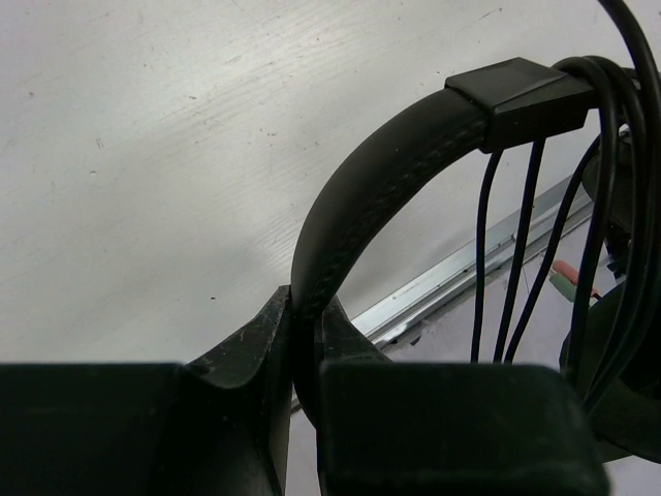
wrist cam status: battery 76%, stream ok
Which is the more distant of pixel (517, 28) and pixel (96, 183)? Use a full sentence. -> As for pixel (517, 28) and pixel (96, 183), the farther away is pixel (517, 28).
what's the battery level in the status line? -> 76%
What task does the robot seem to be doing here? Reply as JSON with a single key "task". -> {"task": "gripping or handling a headset by its band"}
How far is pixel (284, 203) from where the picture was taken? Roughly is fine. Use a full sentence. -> Looking through the camera, pixel (284, 203) is about 298 mm away.
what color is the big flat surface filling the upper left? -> It's a light grey or whitish color.
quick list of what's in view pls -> headphones or headset, cable, gripper jaws, pale surface, metal rail
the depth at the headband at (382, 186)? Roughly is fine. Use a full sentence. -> The headband at (382, 186) sits 93 mm from the camera.
